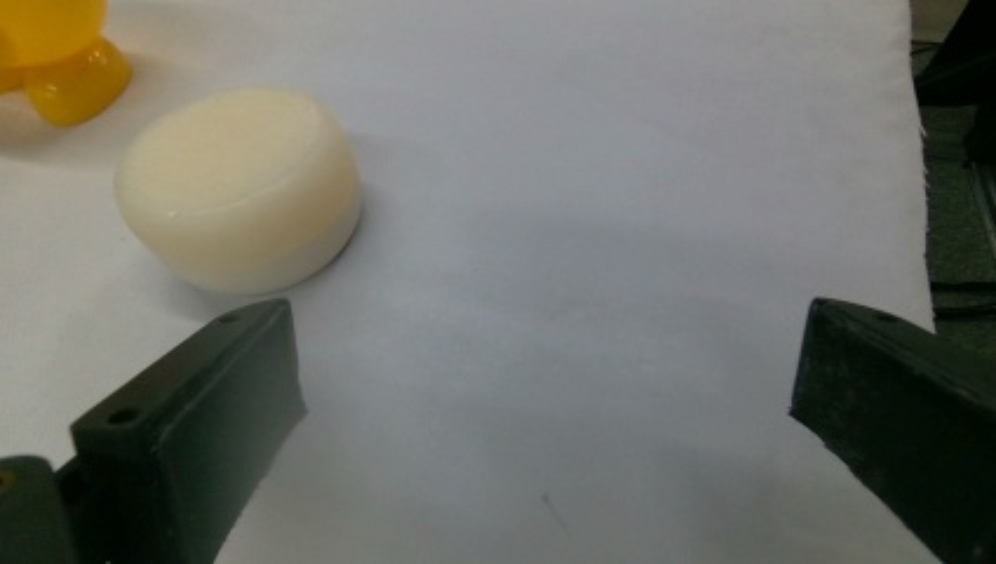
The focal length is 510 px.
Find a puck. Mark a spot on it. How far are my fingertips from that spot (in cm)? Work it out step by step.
Where the fingertips would meet: at (537, 321), depth ~ 11.2 cm
Puck: at (240, 186), depth ~ 13.8 cm
Forward = object depth - fingertip depth = 13.8 - 11.2 = 2.6 cm
Right of the fingertips ~ -7.8 cm
Down from the fingertips ~ -3.4 cm
Distance = sqrt(forward**2 + right**2 + down**2) = sqrt(2.6**2 + (-7.8)**2 + (-3.4)**2) = 8.9 cm
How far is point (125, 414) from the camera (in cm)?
5.9
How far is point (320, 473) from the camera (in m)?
0.127
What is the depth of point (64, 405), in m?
0.142
